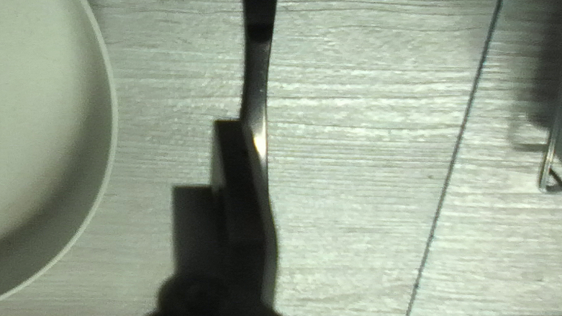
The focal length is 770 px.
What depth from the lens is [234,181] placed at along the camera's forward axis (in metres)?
0.13

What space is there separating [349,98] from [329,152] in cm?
3.0

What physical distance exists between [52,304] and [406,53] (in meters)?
0.23

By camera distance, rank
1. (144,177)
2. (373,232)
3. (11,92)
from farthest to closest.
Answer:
(373,232) → (144,177) → (11,92)

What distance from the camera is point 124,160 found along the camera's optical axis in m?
0.36

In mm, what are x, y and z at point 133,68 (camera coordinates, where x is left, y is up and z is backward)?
(66, 40, -339)

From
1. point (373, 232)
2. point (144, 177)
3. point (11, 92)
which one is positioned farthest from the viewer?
point (373, 232)

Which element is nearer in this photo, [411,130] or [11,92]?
[11,92]

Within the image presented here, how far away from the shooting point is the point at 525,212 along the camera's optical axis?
418mm

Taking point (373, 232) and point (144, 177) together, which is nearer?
point (144, 177)

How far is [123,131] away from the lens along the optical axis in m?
0.36

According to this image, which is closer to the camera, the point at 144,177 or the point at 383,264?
the point at 144,177

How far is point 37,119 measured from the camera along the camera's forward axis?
342 millimetres

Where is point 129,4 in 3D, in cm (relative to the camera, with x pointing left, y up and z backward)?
(6.4, 6.5, -32.3)

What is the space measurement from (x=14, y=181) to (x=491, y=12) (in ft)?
0.75

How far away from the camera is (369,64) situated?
0.36 metres

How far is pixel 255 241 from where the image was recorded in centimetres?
11.6

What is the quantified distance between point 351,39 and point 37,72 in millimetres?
139

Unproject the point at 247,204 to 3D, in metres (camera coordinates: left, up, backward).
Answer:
(0.006, -0.007, -0.124)

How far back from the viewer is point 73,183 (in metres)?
0.36

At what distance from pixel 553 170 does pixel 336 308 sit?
0.13 meters

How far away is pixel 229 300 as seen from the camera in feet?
0.36
